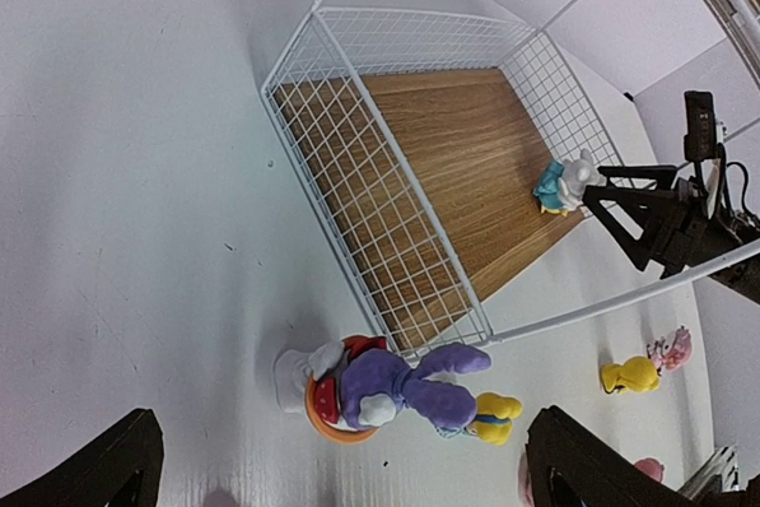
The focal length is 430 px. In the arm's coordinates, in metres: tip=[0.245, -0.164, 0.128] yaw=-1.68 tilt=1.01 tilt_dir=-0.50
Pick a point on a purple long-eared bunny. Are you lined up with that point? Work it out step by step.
Purple long-eared bunny: pixel (377, 371)
Where the gripper would land, going straight down: (210, 421)
Gap right in the picture ≈ 0.049 m
Gap up in the picture ≈ 0.024 m
Picture right, in the arm's axes = (cos(yaw), sin(yaw)) = (cos(-1.68), sin(-1.68)) = (-0.109, -0.994)
Picture up, in the arm's axes = (-sin(yaw), cos(yaw)) = (0.994, -0.109)
Move = gap right × picture right + gap up × picture up = 0.049 × (-0.109, -0.994) + 0.024 × (0.994, -0.109) = (0.019, -0.051) m
Goal = tip + move = (0.245, -0.164) + (0.019, -0.051) = (0.264, -0.215) m
Distance to move = √(0.019² + (-0.051)²) = 0.054 m
Lined up (within 0.02 m)? 0.054 ≥ 0.02, so no
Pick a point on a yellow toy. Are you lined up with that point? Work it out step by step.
Yellow toy: pixel (637, 376)
Where the gripper would land, going straight down: (210, 421)
Gap right in the picture ≈ 0.368 m
Gap up in the picture ≈ 0.017 m
Picture right, in the arm's axes = (cos(yaw), sin(yaw)) = (cos(-1.68), sin(-1.68)) = (-0.109, -0.994)
Picture up, in the arm's axes = (-sin(yaw), cos(yaw)) = (0.994, -0.109)
Move = gap right × picture right + gap up × picture up = 0.368 × (-0.109, -0.994) + 0.017 × (0.994, -0.109) = (-0.023, -0.368) m
Goal = tip + move = (0.245, -0.164) + (-0.023, -0.368) = (0.222, -0.532) m
Distance to move = √((-0.023)² + (-0.368)²) = 0.369 m
Lined up (within 0.02 m)? 0.369 ≥ 0.02, so no
